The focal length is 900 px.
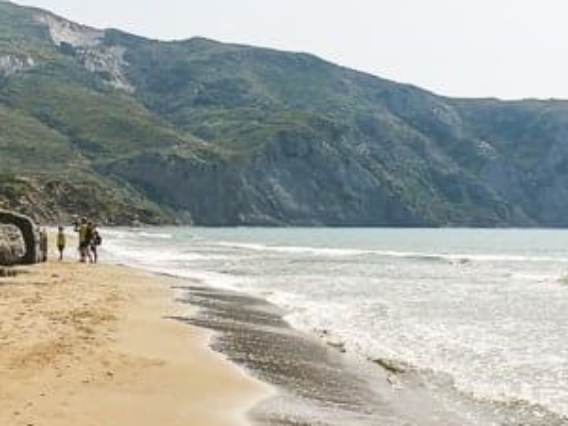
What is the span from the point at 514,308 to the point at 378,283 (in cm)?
863

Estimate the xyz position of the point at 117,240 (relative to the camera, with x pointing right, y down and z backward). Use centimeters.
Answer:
(-1325, 220, -7057)

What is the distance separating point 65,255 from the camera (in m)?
40.2

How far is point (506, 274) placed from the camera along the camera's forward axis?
41238 millimetres

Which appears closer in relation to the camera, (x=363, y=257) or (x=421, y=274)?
(x=421, y=274)

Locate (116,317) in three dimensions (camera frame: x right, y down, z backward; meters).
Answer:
(-3.18, 1.98, -16.76)

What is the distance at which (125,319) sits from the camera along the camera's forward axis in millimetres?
16795

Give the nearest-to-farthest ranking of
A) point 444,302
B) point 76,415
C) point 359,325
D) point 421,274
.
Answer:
1. point 76,415
2. point 359,325
3. point 444,302
4. point 421,274

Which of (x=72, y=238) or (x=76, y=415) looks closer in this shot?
(x=76, y=415)

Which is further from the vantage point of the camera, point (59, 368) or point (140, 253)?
point (140, 253)

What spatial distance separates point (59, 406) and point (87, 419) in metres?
0.51

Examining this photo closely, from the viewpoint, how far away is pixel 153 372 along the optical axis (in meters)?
11.4

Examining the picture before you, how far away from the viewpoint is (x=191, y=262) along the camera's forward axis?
43176mm

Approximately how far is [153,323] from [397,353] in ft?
15.1

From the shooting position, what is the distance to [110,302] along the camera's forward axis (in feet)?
63.6

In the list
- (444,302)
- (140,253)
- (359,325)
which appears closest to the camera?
(359,325)

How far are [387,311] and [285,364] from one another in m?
9.01

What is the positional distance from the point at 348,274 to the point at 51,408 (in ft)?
97.1

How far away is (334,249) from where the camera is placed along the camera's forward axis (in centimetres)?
6673

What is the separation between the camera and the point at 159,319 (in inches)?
699

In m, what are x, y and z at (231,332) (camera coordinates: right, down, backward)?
(-1.02, 2.27, -17.05)

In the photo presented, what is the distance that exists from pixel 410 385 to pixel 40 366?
16.4ft

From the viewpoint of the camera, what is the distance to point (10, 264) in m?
27.2
